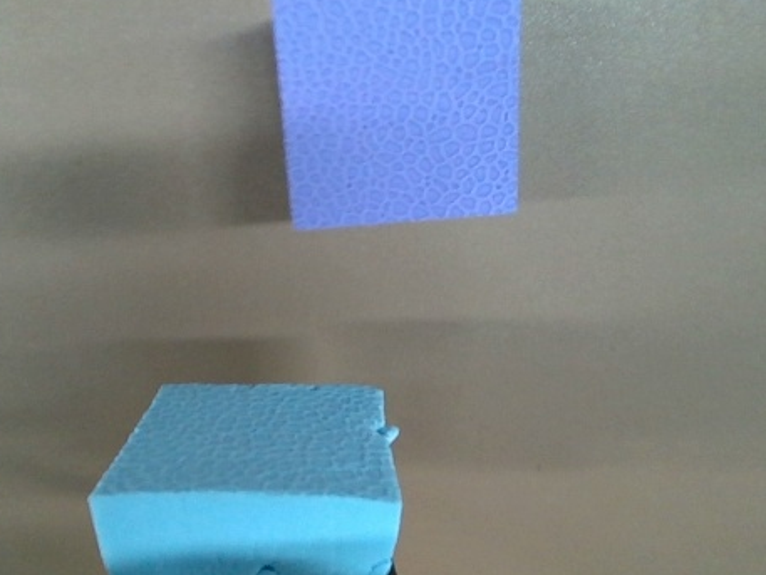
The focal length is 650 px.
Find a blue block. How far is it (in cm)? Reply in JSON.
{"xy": [247, 508], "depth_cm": 11.9}
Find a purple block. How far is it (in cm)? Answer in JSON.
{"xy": [399, 64], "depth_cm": 15.8}
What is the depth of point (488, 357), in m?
0.248
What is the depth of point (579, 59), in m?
0.210
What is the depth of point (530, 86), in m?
0.213
